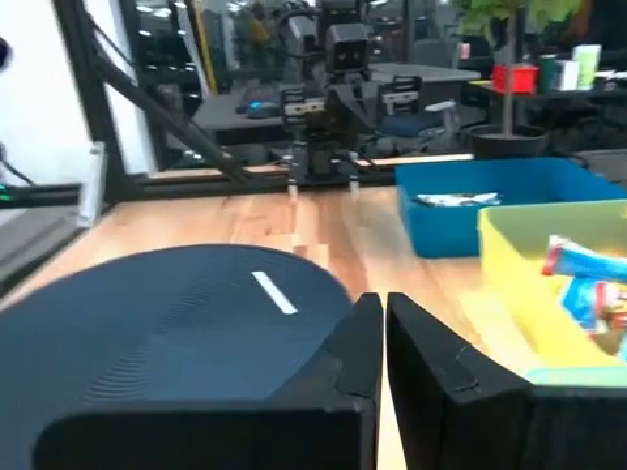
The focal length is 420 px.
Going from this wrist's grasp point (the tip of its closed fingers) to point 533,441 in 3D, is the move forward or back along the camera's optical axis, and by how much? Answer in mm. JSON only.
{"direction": "back", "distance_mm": 72}

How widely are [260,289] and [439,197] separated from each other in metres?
0.30

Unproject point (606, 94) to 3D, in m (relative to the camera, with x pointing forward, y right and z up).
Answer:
(2.214, 1.618, 0.776)

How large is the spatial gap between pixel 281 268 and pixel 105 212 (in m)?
0.39

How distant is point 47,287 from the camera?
49.1cm

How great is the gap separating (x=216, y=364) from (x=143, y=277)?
196 millimetres

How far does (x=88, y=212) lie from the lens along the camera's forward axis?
0.67 metres

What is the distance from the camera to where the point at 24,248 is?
0.59 m

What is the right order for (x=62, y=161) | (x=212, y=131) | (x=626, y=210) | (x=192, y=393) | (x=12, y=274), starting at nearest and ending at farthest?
(x=192, y=393)
(x=626, y=210)
(x=12, y=274)
(x=212, y=131)
(x=62, y=161)

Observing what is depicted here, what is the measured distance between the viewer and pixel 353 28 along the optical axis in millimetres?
513

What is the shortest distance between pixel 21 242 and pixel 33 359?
0.31 m

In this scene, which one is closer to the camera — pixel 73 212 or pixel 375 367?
pixel 375 367

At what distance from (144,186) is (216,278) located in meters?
0.37

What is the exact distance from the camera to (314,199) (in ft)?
2.31

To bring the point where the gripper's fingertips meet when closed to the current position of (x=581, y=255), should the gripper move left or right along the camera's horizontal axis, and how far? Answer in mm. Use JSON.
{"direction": "right", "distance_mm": 232}

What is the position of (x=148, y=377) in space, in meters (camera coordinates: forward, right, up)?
(0.343, -0.131, -0.114)

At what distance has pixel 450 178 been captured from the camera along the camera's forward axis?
61.9 centimetres

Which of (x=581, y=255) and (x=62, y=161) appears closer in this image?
(x=581, y=255)

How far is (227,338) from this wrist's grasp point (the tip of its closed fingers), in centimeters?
29.9

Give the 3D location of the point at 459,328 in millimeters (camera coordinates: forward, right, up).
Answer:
(368, 130, -83)

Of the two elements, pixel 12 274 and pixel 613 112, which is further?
pixel 613 112

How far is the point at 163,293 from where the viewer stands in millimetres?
463

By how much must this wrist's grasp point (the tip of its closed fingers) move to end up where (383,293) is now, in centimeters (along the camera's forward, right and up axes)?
(32.1, 5.4, -4.1)

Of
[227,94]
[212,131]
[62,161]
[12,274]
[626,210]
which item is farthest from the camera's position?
[62,161]

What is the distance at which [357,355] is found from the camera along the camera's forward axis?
0.07 metres

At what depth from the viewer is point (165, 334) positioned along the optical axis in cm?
39.4

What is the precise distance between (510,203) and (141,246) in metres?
0.53
